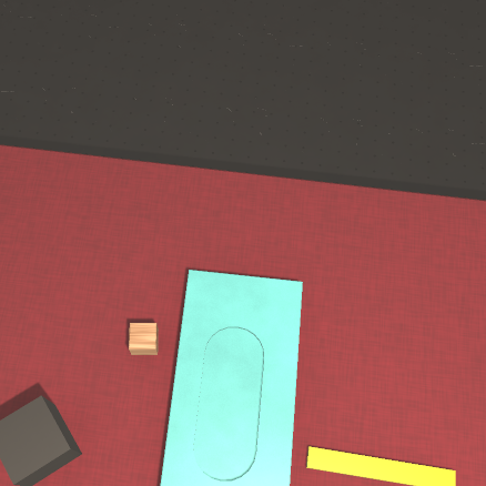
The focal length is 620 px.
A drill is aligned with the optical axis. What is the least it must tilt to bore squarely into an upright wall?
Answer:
66°
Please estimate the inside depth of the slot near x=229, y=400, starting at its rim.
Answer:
3 mm
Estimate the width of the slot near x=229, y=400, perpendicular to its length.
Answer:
42 mm
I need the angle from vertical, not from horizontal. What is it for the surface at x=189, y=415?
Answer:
90°
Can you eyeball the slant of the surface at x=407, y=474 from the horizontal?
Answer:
0°
